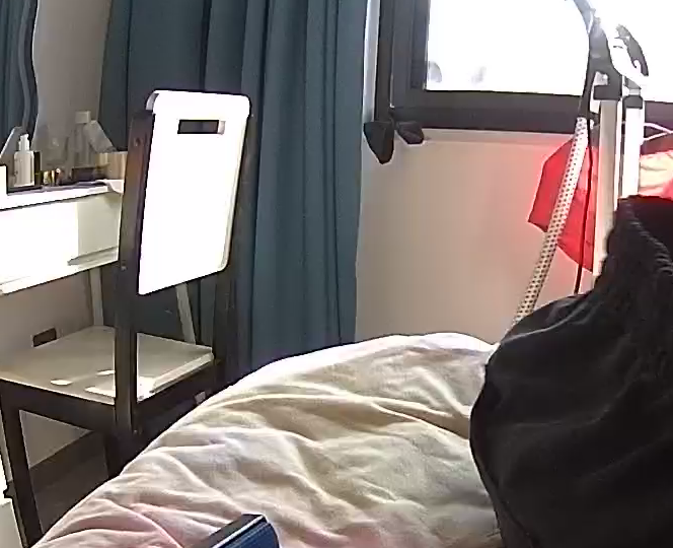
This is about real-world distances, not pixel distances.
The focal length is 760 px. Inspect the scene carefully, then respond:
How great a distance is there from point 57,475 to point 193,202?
914 millimetres

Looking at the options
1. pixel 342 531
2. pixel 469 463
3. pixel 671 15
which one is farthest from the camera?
pixel 671 15

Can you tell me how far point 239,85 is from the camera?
192.5 cm

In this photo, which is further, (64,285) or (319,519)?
(64,285)

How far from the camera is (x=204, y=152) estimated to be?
4.613 feet

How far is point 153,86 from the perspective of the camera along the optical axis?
6.542 feet

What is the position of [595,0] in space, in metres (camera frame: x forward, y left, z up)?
(1.205, -0.427, 0.487)

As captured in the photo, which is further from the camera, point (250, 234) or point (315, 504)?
point (250, 234)

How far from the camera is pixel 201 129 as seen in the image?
1442mm

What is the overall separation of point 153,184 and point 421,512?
0.968 metres

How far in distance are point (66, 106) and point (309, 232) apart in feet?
2.444

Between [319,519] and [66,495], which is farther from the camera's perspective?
[66,495]

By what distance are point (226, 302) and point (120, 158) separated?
1.375 feet

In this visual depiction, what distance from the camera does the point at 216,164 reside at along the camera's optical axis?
1459mm

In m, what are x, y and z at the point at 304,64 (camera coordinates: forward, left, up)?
(1.824, 0.094, 0.513)

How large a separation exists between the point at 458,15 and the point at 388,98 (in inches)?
11.35

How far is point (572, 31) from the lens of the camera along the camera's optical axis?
5.939 feet

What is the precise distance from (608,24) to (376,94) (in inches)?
36.38

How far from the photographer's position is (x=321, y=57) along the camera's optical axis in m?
1.805

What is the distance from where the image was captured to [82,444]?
203.1 cm

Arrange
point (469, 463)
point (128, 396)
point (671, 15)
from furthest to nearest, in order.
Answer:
point (671, 15)
point (128, 396)
point (469, 463)

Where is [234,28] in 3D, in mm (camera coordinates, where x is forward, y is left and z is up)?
(1904, 288, 634)

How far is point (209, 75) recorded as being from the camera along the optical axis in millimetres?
1943
